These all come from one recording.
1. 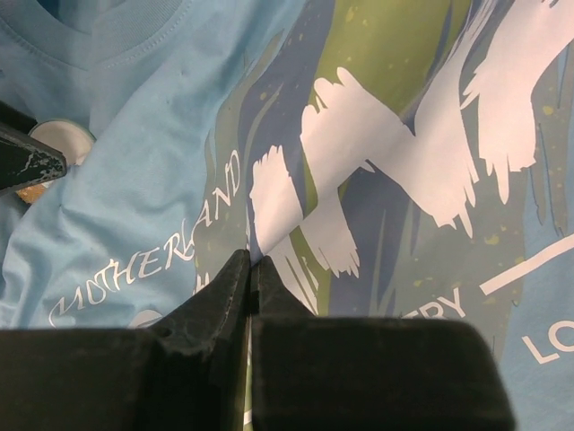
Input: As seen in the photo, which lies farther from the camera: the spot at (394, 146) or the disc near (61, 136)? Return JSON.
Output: {"result": "disc near (61, 136)"}
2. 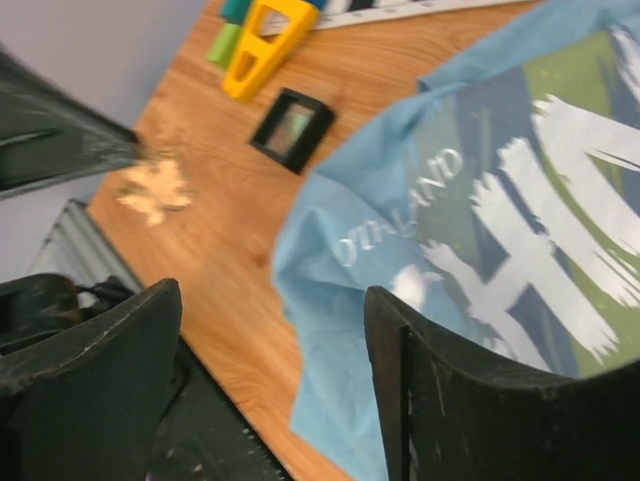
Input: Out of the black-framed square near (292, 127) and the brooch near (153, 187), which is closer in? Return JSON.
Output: {"result": "brooch"}
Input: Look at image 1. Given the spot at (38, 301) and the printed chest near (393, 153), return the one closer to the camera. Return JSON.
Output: {"result": "printed chest near (393, 153)"}
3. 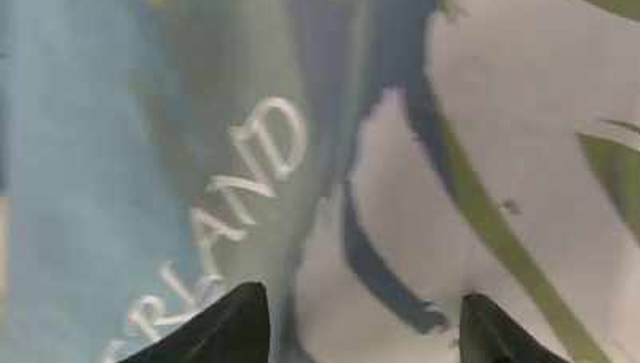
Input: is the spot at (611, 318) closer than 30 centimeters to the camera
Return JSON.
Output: {"result": true}
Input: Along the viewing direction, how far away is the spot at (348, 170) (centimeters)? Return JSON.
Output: {"result_cm": 14.9}
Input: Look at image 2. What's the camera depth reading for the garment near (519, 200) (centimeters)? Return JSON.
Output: {"result_cm": 27.0}
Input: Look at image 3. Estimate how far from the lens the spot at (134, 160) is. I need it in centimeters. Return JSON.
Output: {"result_cm": 15.8}
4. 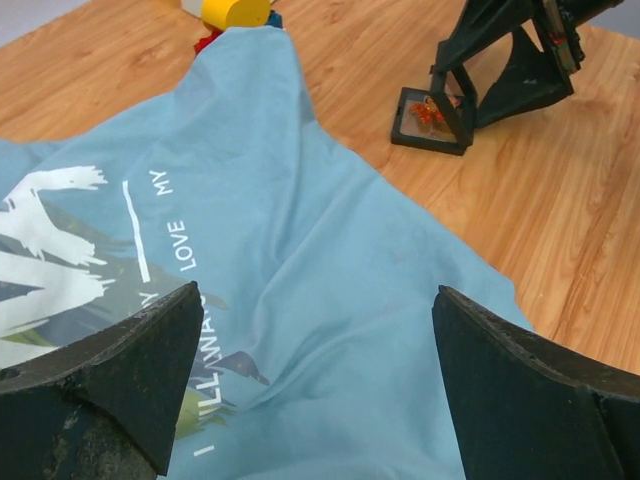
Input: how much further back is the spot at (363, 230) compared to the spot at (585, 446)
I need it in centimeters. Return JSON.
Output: {"result_cm": 27.2}
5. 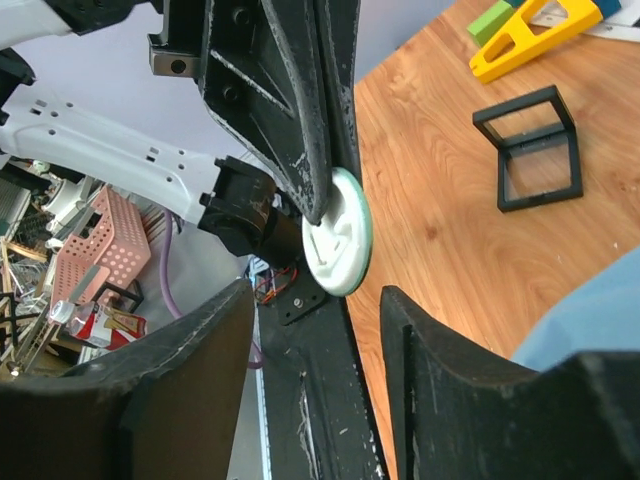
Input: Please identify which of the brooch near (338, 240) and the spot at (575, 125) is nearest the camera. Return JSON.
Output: {"result": "brooch near (338, 240)"}
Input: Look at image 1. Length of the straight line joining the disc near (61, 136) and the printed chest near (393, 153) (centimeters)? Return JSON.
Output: {"result_cm": 16.8}
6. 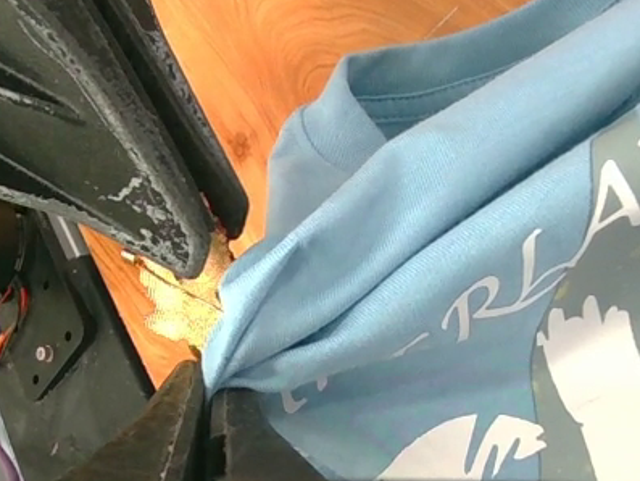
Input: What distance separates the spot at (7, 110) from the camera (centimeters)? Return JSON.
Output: {"result_cm": 12.9}
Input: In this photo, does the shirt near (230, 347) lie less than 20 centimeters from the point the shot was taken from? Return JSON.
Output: {"result": true}
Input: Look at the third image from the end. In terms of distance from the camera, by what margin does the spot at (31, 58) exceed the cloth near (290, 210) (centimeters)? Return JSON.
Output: {"result_cm": 14.4}
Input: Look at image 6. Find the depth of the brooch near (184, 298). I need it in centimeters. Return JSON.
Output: {"result_cm": 14.6}
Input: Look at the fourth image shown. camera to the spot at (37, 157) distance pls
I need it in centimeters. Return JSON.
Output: {"result_cm": 37.0}
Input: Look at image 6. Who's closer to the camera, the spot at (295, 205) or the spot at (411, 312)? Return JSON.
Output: {"result": "spot at (411, 312)"}
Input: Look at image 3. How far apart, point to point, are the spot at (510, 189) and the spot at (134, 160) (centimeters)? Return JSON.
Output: {"result_cm": 8.3}
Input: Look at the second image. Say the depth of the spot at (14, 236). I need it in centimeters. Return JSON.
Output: {"result_cm": 62.9}
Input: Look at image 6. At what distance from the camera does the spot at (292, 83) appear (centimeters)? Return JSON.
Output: {"result_cm": 32.2}
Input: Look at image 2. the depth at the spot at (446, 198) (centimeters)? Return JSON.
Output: {"result_cm": 27.4}
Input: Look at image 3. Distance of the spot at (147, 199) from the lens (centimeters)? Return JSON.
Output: {"result_cm": 16.2}
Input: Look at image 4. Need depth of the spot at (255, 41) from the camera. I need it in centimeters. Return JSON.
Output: {"result_cm": 35.2}
